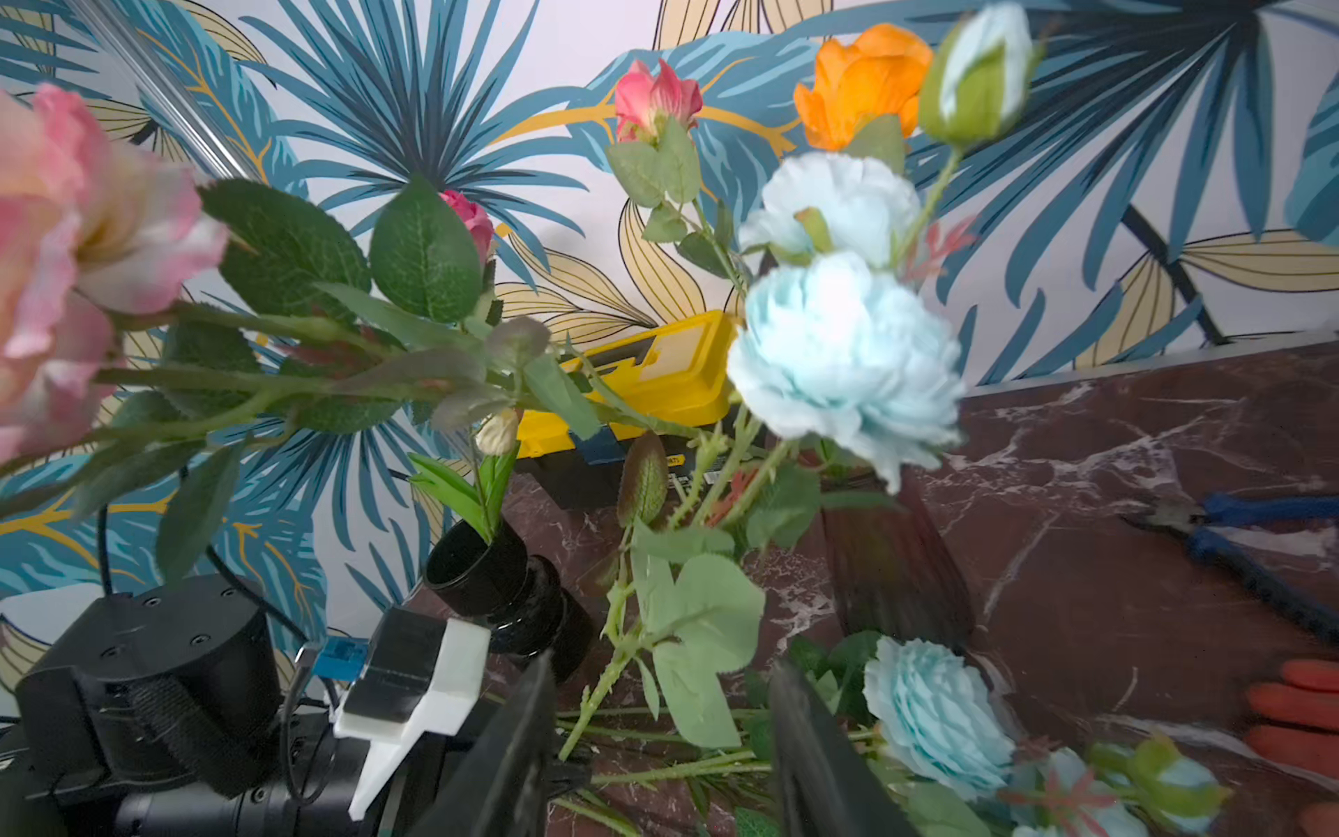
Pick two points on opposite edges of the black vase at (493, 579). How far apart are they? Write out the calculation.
Actual span: about 20.1 cm
Edges: (446, 532), (578, 665)
Span in the image = sqrt((578 - 446)^2 + (665 - 532)^2) = 187 px
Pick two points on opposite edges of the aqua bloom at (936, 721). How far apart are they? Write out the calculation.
Actual span: about 5.6 cm
Edges: (911, 769), (967, 666)
Span in the image = sqrt((967 - 911)^2 + (769 - 666)^2) = 117 px
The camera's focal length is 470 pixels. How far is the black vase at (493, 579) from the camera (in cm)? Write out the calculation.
Depth = focal length * actual span / span in the image = 470 * 20.1 / 187 = 50.5 cm
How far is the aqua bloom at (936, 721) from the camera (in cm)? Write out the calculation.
Depth = focal length * actual span / span in the image = 470 * 5.6 / 117 = 22.5 cm
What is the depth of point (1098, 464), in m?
0.432
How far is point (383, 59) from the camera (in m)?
0.579
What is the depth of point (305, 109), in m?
0.652
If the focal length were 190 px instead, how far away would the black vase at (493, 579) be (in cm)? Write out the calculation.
Depth = focal length * actual span / span in the image = 190 * 20.1 / 187 = 20.4 cm
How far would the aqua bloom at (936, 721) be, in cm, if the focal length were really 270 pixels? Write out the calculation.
Depth = focal length * actual span / span in the image = 270 * 5.6 / 117 = 12.9 cm
